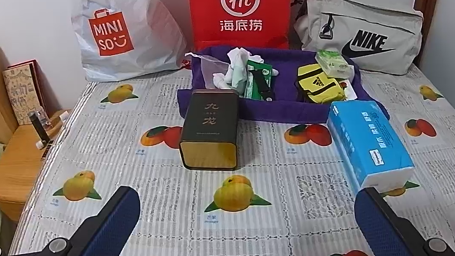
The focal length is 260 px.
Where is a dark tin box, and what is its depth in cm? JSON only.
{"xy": [209, 130], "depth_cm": 35.9}
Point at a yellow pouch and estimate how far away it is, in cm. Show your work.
Location: (316, 85)
Edge pixels: (297, 87), (337, 80)
Size in the image = sqrt((337 - 297)^2 + (87 - 80)^2) = 41 px
Physical size ≈ 7.8 cm
Depth = focal length * physical size / size in the image = 260 * 7.8 / 41 = 49.5 cm
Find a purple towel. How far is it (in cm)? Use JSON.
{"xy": [286, 113], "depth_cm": 45.3}
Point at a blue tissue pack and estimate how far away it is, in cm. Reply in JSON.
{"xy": [370, 145], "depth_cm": 34.4}
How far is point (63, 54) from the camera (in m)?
0.654
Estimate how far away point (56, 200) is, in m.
0.312
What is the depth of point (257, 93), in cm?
50.1
